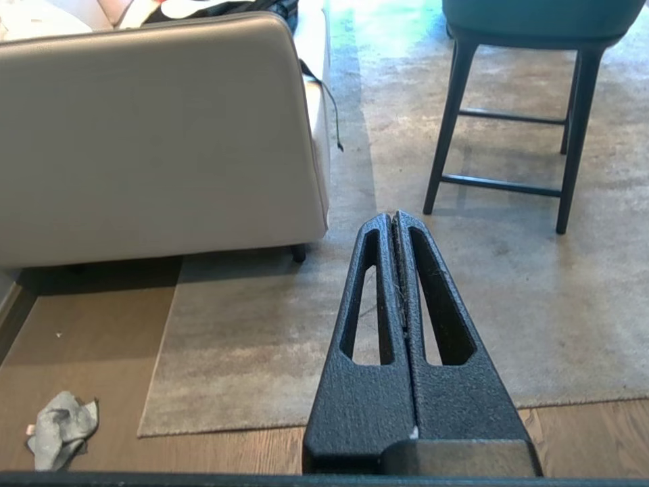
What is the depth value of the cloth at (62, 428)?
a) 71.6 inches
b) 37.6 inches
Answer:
b
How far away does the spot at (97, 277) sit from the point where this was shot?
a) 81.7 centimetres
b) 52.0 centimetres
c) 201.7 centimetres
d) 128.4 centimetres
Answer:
d
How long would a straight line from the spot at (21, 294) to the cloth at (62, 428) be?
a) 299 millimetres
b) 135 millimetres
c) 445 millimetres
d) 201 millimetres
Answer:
c
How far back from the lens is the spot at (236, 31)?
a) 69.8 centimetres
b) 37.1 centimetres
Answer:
a
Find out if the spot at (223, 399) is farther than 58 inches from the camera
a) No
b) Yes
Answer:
a
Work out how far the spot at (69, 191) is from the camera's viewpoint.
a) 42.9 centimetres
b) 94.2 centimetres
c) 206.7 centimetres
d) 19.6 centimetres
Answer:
b
